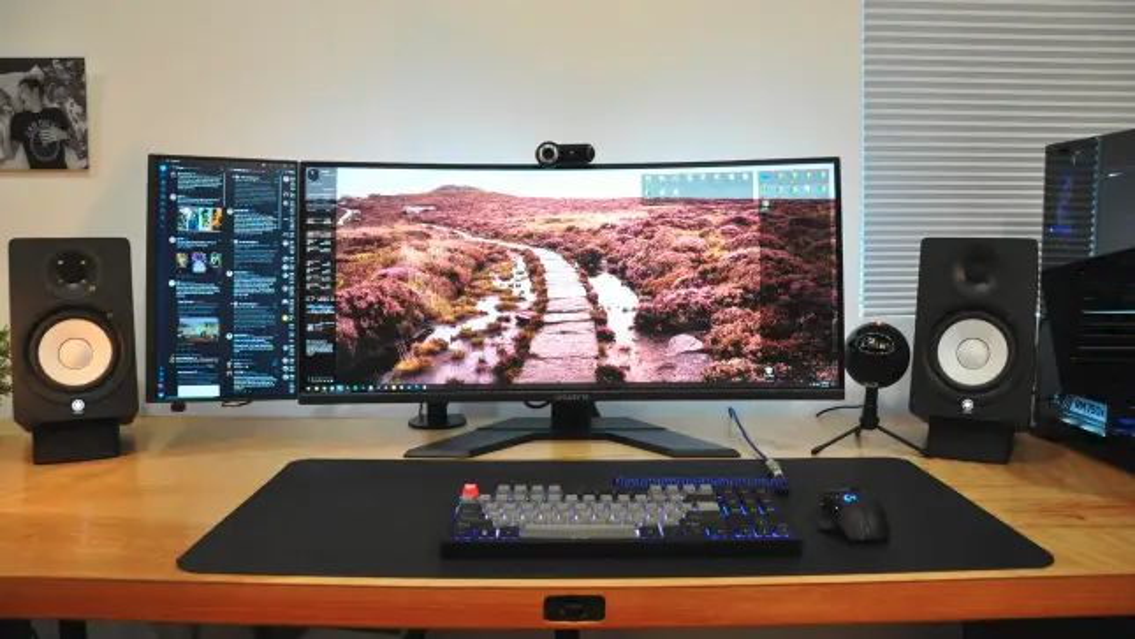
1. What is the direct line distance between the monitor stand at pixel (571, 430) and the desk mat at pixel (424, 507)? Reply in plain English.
Somewhere around 0.34 m.
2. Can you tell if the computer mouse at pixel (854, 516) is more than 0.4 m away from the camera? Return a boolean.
True
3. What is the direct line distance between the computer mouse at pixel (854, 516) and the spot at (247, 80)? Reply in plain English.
Around 1.15 m, point to point.
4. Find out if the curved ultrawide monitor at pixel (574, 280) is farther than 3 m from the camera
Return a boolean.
False
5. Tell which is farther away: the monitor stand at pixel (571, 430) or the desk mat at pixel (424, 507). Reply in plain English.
That's the monitor stand.
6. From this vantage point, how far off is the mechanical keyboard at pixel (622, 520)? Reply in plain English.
It's about 1.10 m away.
